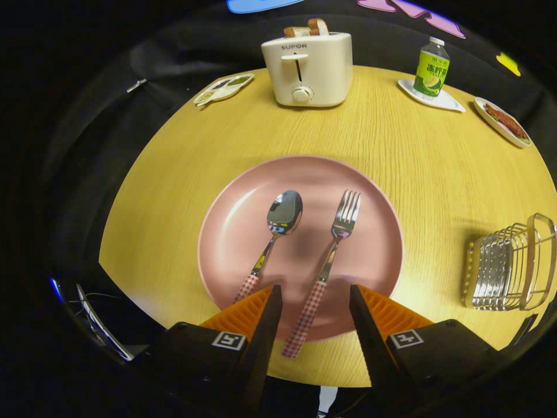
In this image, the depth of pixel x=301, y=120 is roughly 10.7 inches.
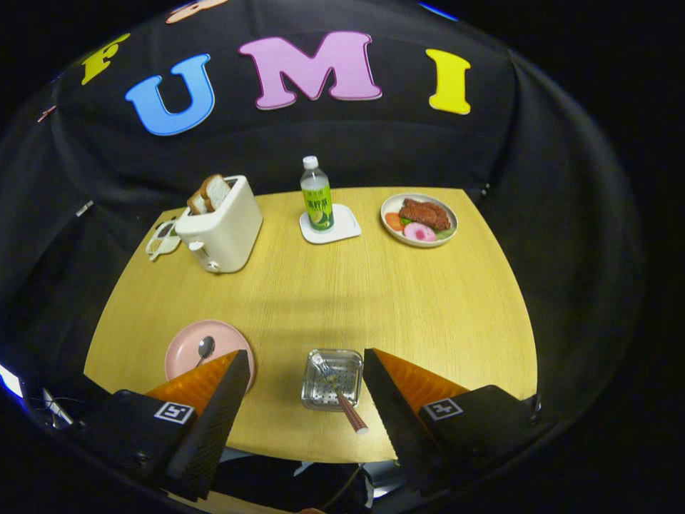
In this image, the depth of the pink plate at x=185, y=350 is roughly 13.6 inches.
